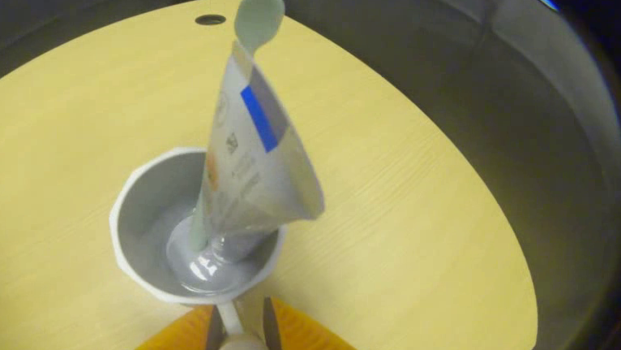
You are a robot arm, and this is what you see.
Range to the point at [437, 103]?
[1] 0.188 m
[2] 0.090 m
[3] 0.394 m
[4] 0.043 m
3
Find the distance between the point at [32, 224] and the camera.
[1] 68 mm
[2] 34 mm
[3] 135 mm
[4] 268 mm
3
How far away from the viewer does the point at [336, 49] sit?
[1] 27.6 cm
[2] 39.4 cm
2
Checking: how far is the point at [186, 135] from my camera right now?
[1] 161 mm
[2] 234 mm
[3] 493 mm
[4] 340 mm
2
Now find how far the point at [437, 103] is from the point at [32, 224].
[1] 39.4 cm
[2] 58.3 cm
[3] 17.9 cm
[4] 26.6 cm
2
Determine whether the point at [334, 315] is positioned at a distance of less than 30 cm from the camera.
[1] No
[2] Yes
2
